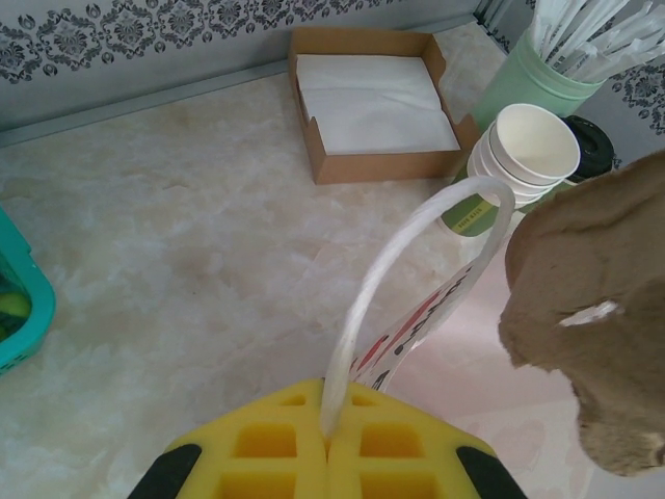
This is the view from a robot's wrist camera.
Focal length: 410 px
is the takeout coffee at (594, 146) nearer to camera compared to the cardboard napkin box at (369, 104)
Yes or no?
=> yes
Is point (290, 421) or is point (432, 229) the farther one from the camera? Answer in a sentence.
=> Checking point (290, 421) against point (432, 229), the farther from the camera turns out to be point (432, 229).
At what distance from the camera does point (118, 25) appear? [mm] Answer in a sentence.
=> In camera coordinates, point (118, 25) has a depth of 435 millimeters.
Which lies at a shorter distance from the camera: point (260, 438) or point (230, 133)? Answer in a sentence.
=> From the camera's viewpoint, the closer of point (260, 438) and point (230, 133) is point (260, 438).
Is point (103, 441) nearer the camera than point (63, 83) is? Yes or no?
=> yes
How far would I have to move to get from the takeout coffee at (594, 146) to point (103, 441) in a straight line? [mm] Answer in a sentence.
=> The actual distance between the takeout coffee at (594, 146) and point (103, 441) is close to 574 millimeters.
